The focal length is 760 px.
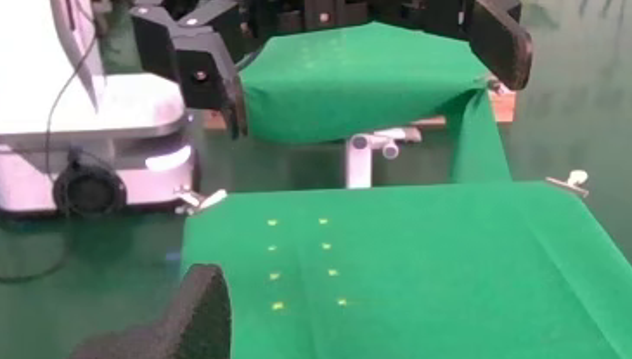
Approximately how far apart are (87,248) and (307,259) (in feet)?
3.61

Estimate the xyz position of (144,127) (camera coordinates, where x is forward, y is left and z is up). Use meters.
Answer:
(2.031, 0.430, 0.129)

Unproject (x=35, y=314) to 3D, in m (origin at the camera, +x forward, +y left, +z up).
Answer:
(1.694, 0.594, -0.293)

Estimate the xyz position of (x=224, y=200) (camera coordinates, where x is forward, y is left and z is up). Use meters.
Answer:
(1.086, 0.124, -0.031)

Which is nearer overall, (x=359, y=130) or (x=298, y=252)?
(x=298, y=252)

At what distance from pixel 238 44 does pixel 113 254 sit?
1.66 meters

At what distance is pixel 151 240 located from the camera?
1.93 meters

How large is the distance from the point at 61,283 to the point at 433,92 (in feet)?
3.09

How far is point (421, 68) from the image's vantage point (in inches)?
59.77

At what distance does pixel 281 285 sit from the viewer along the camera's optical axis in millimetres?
903

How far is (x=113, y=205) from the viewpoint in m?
2.04

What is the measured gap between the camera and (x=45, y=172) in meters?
2.03

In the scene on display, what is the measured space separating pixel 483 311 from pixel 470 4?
58.7 cm

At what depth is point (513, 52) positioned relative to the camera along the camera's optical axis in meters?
0.27

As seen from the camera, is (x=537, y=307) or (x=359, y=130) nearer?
(x=537, y=307)

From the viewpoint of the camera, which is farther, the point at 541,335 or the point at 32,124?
the point at 32,124

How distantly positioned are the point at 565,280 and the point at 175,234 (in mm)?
1248

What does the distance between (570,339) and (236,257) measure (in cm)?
42.0

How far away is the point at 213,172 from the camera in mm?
2248

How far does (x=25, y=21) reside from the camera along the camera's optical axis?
1.92 metres

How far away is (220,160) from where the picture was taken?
231.6cm
